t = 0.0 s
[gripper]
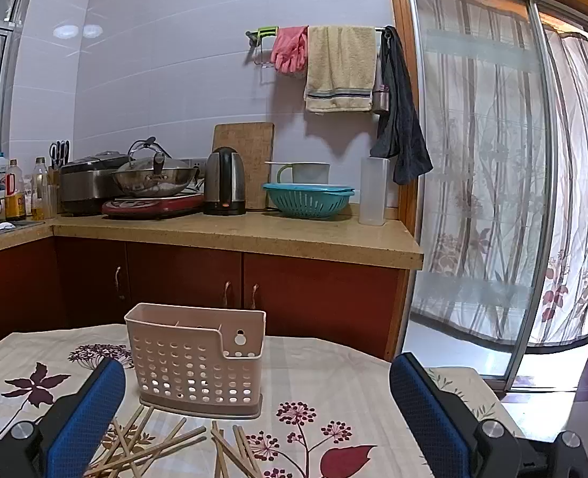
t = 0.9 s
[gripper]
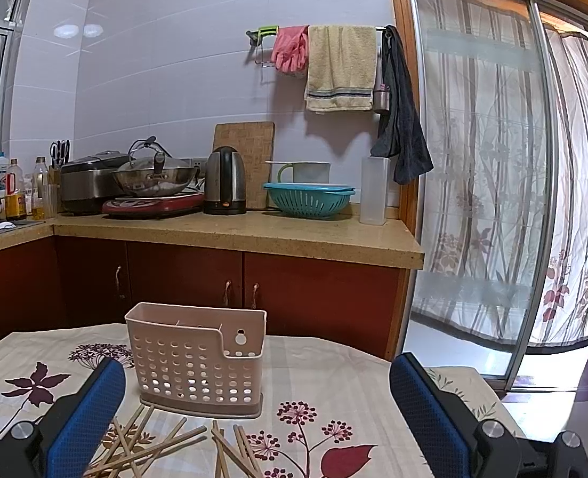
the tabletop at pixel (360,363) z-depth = 0.571 m
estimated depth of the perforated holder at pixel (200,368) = 0.383 m
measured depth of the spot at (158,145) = 1.321 m
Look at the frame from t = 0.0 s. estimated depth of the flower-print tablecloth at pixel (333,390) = 0.485 m
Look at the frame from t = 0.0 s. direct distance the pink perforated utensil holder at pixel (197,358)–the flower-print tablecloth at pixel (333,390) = 0.234 m
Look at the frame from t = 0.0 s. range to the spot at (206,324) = 0.434 m
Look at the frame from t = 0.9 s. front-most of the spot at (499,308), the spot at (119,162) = The spot at (119,162)
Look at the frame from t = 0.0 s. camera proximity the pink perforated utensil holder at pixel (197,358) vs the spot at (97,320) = The pink perforated utensil holder at pixel (197,358)
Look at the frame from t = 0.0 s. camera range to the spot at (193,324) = 0.434 m
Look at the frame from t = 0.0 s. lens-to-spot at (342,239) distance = 0.744 m
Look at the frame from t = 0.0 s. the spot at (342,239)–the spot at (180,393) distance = 0.485 m
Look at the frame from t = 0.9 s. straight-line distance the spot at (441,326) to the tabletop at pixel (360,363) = 1.052 m
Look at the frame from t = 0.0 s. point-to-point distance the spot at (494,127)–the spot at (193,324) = 1.494 m
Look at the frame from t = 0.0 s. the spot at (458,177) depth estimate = 1.322 m
